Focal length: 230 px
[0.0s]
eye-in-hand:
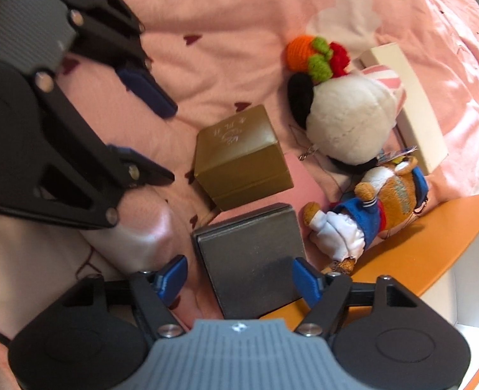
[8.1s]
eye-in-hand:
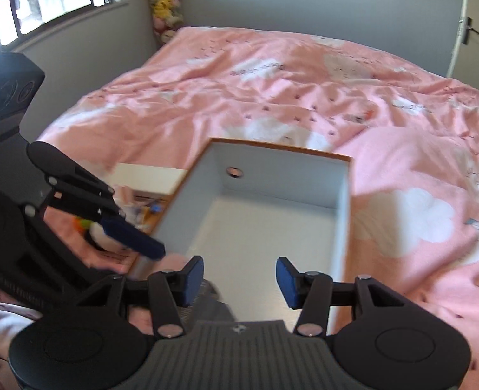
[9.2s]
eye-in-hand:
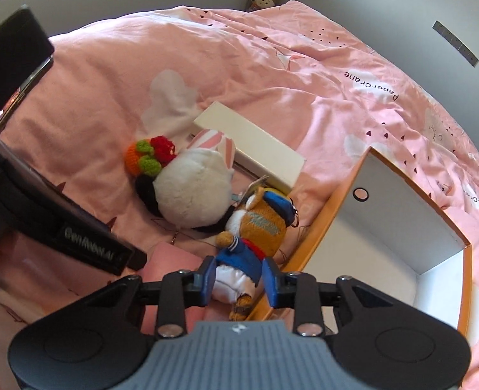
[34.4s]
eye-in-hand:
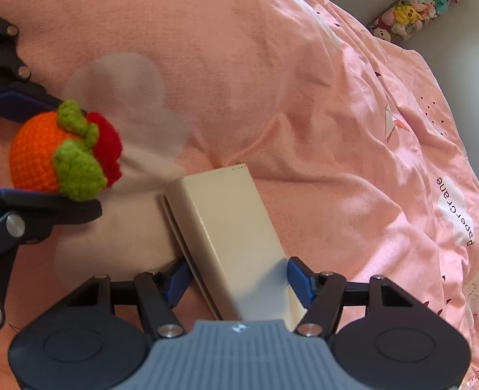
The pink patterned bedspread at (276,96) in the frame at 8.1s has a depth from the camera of 56.0 centimeters.
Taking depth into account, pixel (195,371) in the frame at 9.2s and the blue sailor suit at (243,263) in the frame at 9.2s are 17.1 centimeters apart.
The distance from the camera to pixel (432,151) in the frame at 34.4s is 35.3 centimeters.
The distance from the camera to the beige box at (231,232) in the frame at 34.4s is 11.0 centimeters.
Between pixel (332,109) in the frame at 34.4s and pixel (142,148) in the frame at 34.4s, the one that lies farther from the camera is pixel (332,109) in the frame at 34.4s.
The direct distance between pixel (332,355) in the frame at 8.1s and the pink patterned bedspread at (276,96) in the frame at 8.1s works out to 59.3 centimeters.
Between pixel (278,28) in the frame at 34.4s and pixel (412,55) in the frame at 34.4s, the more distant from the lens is pixel (412,55) in the frame at 34.4s.
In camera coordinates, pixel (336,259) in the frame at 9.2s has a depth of 28.3 centimeters.
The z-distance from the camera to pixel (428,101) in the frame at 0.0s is 20.3 centimeters.
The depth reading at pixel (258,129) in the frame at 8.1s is 48.4 centimeters.
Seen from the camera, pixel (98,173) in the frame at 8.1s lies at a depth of 40.8 centimeters.
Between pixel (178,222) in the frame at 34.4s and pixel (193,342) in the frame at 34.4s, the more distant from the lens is pixel (178,222) in the frame at 34.4s.
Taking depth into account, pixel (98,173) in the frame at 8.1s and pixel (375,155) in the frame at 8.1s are 51.5 centimeters apart.
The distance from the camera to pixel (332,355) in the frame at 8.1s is 4.6 centimeters.
